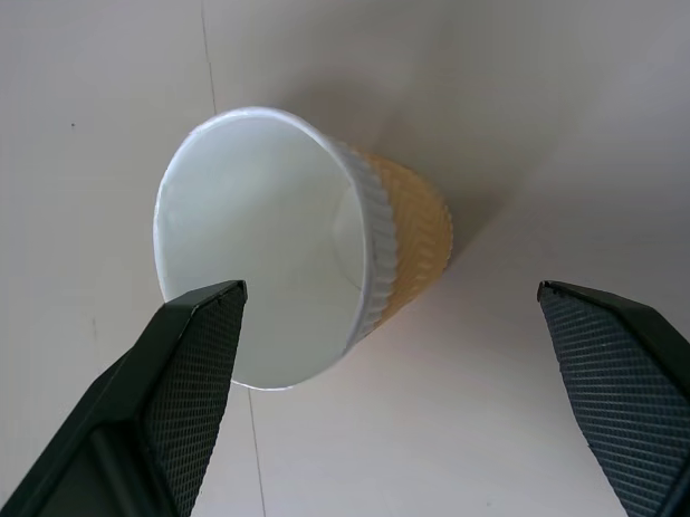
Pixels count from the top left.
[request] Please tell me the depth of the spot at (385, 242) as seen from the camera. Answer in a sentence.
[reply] From the viewpoint of this photo, the spot at (385, 242) is 11.9 cm away.
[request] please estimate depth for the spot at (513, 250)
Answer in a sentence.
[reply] The spot at (513, 250) has a depth from the camera of 17.1 cm.
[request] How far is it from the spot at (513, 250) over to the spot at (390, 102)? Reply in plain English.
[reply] Straight-line distance, the spot at (513, 250) to the spot at (390, 102): 8.1 cm.
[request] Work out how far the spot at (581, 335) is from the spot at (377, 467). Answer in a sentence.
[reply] The distance from the spot at (581, 335) to the spot at (377, 467) is 16.7 cm.
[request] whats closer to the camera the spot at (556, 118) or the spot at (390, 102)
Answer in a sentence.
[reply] Weighing the spot at (556, 118) against the spot at (390, 102) for camera distance, the nearer is the spot at (556, 118).
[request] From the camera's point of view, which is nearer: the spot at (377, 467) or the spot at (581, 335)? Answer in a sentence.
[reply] Depth-wise, of the spot at (377, 467) and the spot at (581, 335), the nearer is the spot at (581, 335).
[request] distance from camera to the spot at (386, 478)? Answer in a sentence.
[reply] The z-distance from the camera to the spot at (386, 478) is 22.2 cm.
